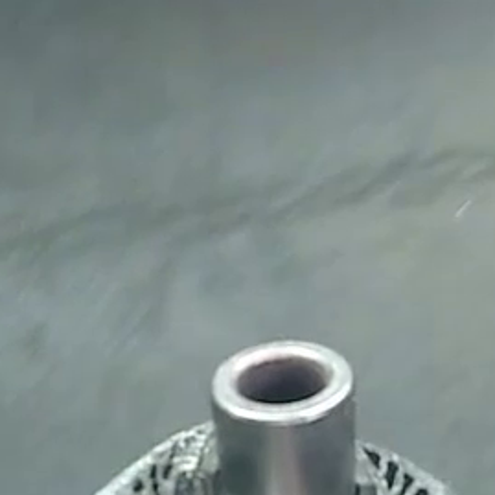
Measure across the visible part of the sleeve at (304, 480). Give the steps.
Actual size ≈ 1.9 cm
Opposite edges: (219, 484), (355, 479)
Size in pixels = √((355 − 219)² + (484 − 479)²) = 136 px
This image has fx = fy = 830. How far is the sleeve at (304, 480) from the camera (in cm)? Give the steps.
Depth = focal length × actual size ÷ size in pixels = 830 × 1.9 ÷ 136 = 11.6 cm
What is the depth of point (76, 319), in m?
0.231
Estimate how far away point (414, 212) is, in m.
0.272
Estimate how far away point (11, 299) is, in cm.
23.0
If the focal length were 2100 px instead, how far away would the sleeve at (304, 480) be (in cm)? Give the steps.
Depth = focal length × actual size ÷ size in pixels = 2100 × 1.9 ÷ 136 = 29.3 cm
